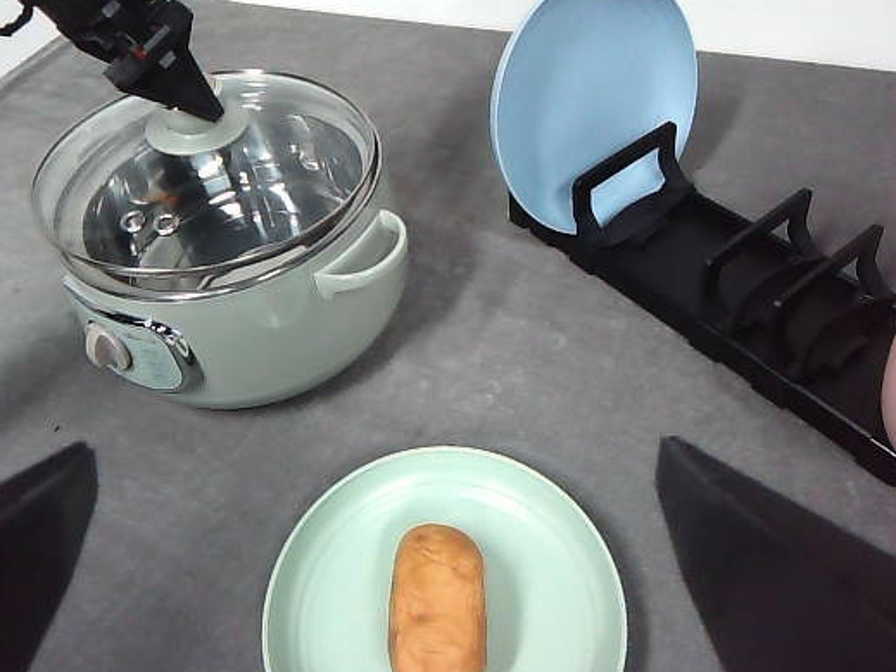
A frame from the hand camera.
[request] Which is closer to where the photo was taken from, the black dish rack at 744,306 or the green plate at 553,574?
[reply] The green plate
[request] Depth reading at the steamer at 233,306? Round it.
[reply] Roughly 48cm
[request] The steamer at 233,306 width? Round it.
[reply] Roughly 22cm
